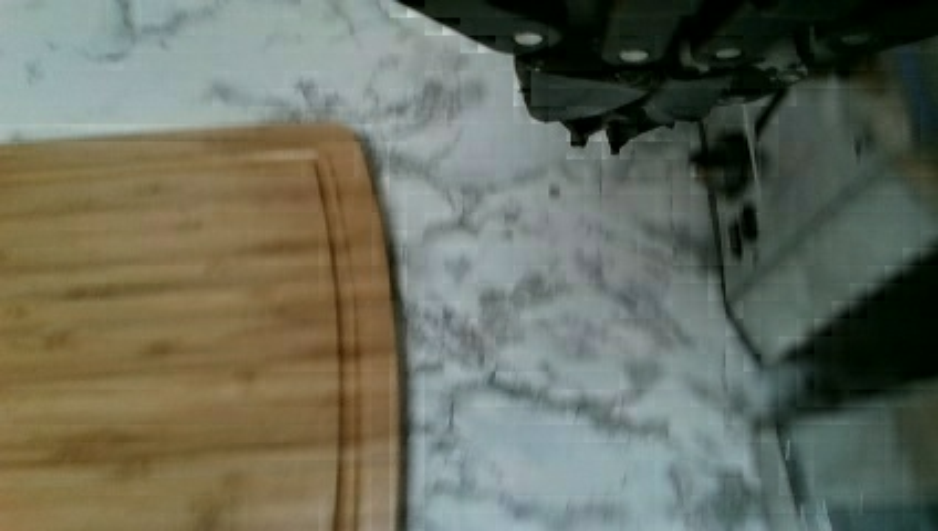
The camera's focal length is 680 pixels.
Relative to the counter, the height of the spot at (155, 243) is 1.8 cm.
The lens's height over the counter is 32.1 cm.
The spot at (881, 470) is 11.0 cm above the counter.
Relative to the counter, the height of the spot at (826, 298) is 9.2 cm.
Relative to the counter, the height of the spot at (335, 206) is 1.8 cm.
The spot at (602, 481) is 0.0 cm above the counter.
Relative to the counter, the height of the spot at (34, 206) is 1.7 cm.
